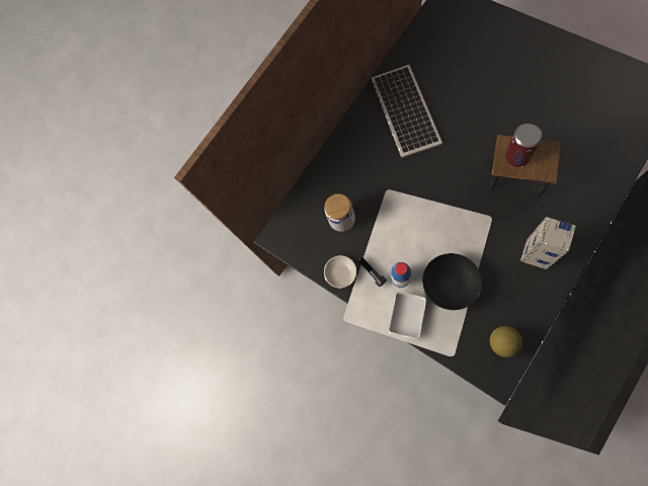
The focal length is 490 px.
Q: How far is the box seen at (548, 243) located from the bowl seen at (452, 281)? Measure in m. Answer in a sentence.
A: They're about 0.29 meters apart.
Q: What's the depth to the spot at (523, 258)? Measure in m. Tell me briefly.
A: About 1.34 meters from the camera.
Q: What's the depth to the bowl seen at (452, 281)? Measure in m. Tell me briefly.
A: Estimated at 1.38 meters.
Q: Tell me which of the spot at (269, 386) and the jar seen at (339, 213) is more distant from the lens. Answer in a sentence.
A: The farther one is the spot at (269, 386).
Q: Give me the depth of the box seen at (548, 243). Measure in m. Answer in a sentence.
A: I'd estimate 1.18 meters.
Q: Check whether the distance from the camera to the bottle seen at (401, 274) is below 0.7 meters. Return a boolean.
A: False
